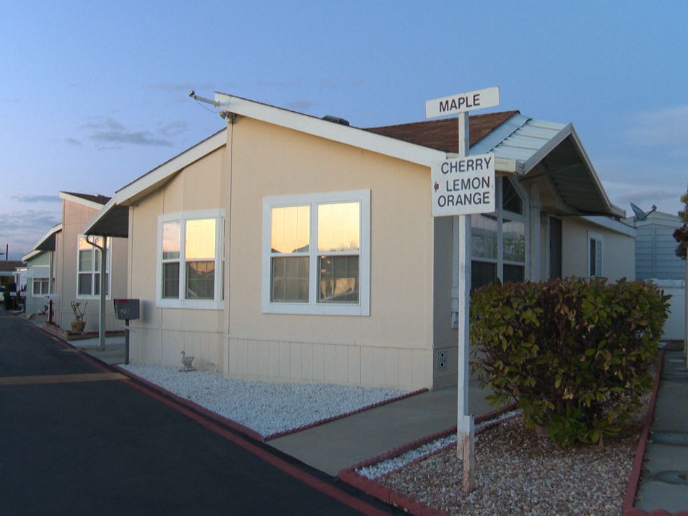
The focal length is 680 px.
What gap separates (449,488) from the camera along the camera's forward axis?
5.25 m

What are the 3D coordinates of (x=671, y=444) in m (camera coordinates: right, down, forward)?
(3.00, 1.71, 6.32)

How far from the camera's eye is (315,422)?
7600mm

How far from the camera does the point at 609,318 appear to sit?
568cm

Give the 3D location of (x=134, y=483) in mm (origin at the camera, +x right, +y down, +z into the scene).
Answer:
(-1742, 1879, 5624)

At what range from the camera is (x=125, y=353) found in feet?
47.0

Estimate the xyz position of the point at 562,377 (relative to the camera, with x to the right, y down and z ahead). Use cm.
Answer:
(184, 100, 578)

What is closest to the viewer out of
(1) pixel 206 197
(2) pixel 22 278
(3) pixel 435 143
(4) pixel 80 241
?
(3) pixel 435 143

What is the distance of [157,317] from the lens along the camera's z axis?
1273 cm

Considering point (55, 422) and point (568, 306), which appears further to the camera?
point (55, 422)

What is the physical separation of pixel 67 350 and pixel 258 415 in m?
10.1

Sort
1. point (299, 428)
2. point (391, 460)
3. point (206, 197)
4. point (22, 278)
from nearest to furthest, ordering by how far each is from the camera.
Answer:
point (391, 460) < point (299, 428) < point (206, 197) < point (22, 278)

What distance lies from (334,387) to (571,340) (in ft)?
15.2

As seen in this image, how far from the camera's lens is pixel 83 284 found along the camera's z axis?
2197cm

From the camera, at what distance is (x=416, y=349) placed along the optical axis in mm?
9355

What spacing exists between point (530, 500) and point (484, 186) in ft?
7.54

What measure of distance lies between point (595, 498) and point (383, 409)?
3579mm

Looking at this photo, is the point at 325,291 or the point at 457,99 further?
the point at 325,291

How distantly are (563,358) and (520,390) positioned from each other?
53 centimetres

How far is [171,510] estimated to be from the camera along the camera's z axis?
4.99 meters

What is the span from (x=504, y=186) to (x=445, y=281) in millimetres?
2558

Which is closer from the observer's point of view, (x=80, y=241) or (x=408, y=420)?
(x=408, y=420)

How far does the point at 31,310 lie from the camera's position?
3376 cm
